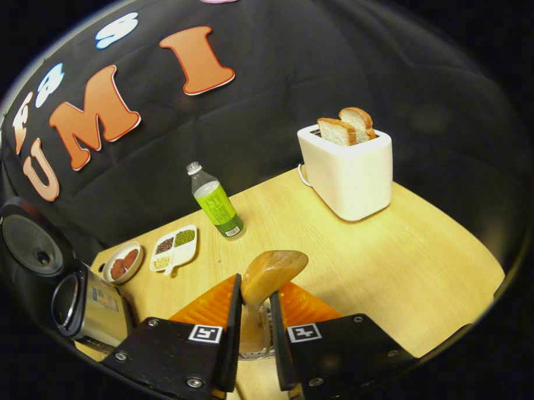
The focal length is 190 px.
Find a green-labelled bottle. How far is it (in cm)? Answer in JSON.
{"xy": [216, 202], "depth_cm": 36.0}
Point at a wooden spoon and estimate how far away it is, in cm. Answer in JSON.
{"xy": [273, 272], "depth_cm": 10.7}
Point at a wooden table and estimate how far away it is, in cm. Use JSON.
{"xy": [402, 260], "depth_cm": 20.4}
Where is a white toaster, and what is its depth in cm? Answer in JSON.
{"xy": [349, 173], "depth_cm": 25.5}
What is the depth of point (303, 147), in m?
0.39
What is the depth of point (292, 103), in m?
0.51
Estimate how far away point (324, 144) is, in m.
0.28
